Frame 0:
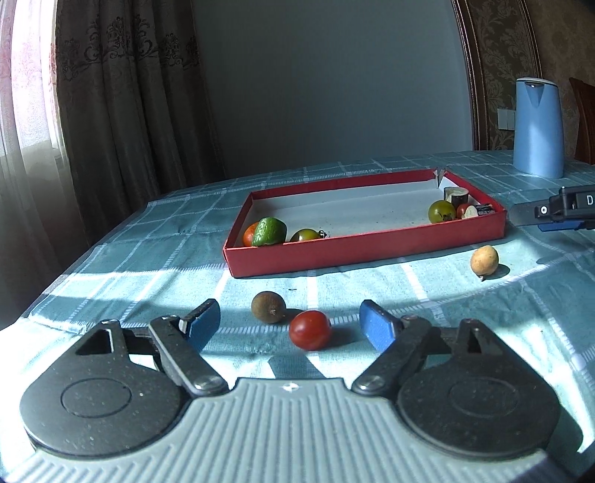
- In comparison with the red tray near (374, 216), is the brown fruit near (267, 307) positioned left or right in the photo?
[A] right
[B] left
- [B] left
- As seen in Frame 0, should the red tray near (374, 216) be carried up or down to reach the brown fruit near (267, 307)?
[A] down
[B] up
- [A] down
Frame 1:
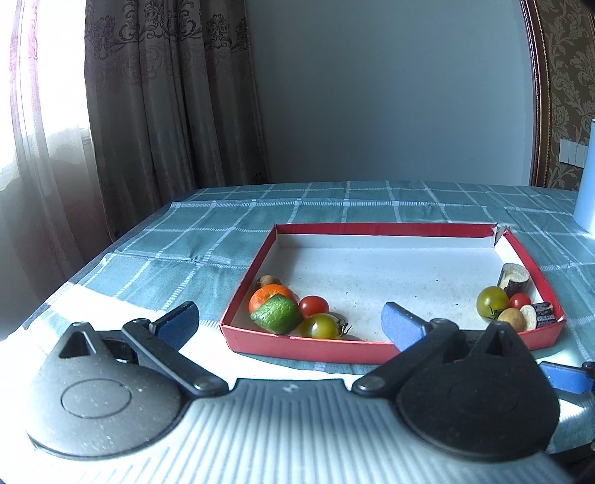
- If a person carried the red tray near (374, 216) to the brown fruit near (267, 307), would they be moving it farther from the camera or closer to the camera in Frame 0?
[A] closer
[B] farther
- [A] closer
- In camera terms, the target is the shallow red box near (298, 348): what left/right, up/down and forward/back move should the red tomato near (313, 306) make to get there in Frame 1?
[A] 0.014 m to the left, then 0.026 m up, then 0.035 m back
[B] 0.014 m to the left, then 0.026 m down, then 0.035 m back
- [B] 0.014 m to the left, then 0.026 m down, then 0.035 m back
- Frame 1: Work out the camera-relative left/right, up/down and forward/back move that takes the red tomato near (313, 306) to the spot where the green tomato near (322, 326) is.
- 0.004 m to the right, then 0.008 m down, then 0.032 m back
